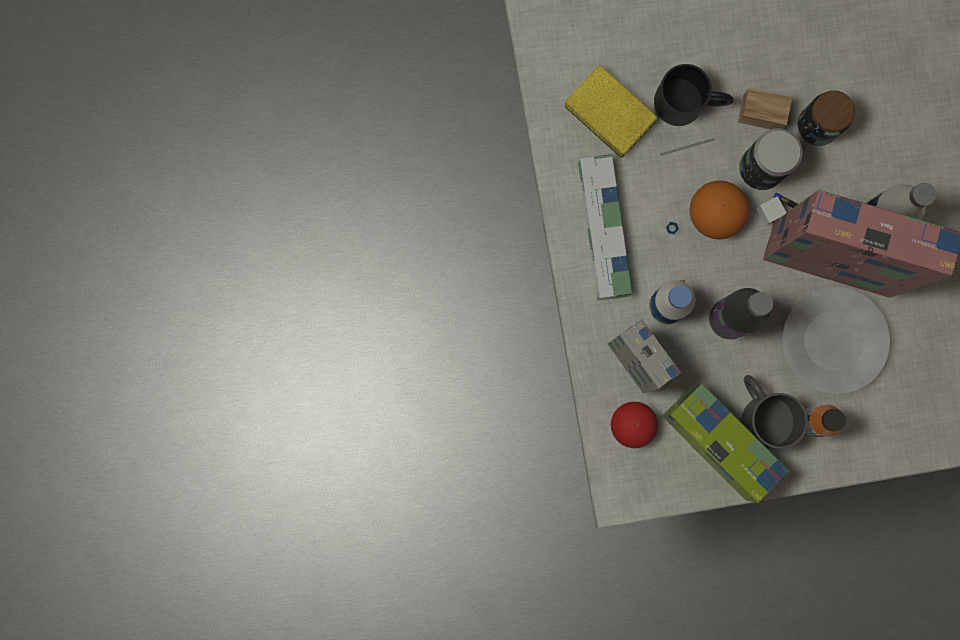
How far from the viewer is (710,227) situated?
207.3cm

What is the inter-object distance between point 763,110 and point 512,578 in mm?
1124

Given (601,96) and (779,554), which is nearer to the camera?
(601,96)

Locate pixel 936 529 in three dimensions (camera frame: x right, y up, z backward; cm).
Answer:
(87.6, -40.2, -284.0)

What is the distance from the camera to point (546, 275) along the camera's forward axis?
9.437 feet

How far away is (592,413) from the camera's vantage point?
211.4 centimetres

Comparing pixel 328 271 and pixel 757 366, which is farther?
pixel 328 271

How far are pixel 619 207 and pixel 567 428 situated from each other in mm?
839

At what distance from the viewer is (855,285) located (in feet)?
6.93

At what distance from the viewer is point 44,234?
9.438ft

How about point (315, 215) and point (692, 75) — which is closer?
point (692, 75)

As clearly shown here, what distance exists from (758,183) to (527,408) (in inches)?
35.10

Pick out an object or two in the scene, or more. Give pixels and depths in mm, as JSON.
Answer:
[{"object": "box", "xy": [862, 245], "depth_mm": 1855}, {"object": "bottle", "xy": [671, 302], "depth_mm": 1984}]

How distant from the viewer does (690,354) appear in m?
2.12

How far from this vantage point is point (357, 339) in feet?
9.39

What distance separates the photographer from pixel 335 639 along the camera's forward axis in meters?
2.81

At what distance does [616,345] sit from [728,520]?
0.92 meters

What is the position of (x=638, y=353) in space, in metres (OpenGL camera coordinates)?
(0.208, -0.044, -1.944)
